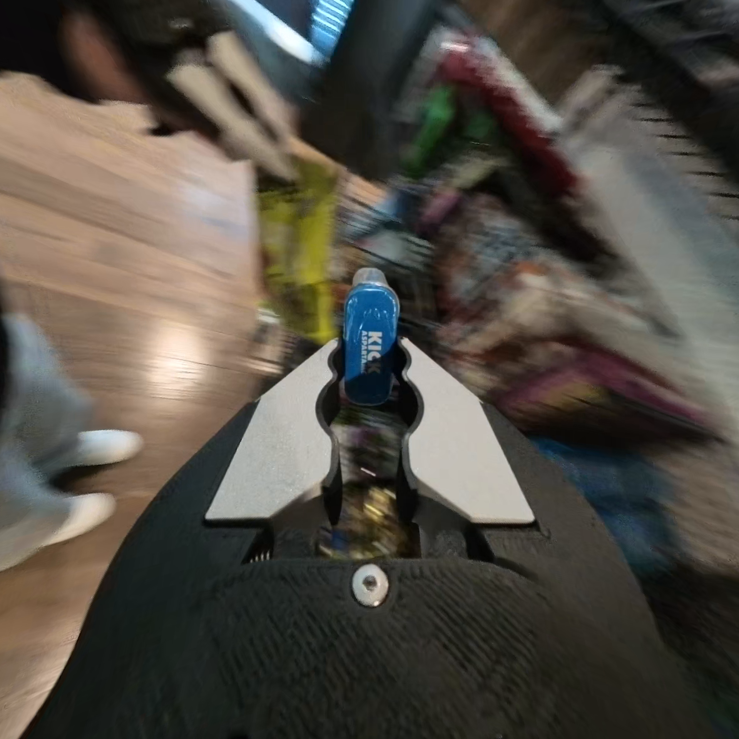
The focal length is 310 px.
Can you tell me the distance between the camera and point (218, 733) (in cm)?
3.7

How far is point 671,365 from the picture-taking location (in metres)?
0.43

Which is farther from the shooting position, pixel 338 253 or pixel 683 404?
pixel 338 253

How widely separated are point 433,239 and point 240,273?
1.30 meters

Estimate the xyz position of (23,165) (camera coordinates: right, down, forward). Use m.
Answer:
(-1.304, -0.769, 1.168)

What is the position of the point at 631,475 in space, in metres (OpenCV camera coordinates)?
(0.301, 0.122, 0.357)

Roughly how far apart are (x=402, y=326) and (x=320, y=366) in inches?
11.79

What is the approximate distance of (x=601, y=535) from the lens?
60 millimetres

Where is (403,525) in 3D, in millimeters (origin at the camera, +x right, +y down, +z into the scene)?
(48, 224, 445)

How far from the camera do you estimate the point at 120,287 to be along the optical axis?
118.2cm

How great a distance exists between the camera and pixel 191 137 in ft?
5.54

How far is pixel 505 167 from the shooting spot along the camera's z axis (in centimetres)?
44.6

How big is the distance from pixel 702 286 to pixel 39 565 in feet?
5.20

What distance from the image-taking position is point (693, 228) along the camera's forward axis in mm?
557

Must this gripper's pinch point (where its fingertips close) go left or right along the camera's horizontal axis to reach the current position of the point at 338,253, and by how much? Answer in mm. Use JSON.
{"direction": "left", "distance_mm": 81}

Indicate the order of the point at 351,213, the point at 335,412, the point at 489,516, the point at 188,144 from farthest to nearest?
1. the point at 188,144
2. the point at 351,213
3. the point at 335,412
4. the point at 489,516

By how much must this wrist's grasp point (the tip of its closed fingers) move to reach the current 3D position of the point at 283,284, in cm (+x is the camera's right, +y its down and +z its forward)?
(-9.2, -7.7, 17.9)

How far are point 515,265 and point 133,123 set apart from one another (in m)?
2.09

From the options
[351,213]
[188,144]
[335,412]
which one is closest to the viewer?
[335,412]

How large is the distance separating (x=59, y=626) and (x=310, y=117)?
109.64 inches

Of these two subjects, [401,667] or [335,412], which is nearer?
[401,667]

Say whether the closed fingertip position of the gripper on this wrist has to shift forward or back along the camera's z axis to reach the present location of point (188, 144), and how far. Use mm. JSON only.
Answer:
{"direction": "forward", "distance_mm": 1504}

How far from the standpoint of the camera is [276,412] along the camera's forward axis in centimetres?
9.0

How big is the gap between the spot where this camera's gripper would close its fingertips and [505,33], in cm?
89.0

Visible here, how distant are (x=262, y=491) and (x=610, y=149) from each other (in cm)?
100.0

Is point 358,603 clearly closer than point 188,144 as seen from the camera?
Yes

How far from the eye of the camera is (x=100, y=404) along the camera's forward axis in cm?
100.6
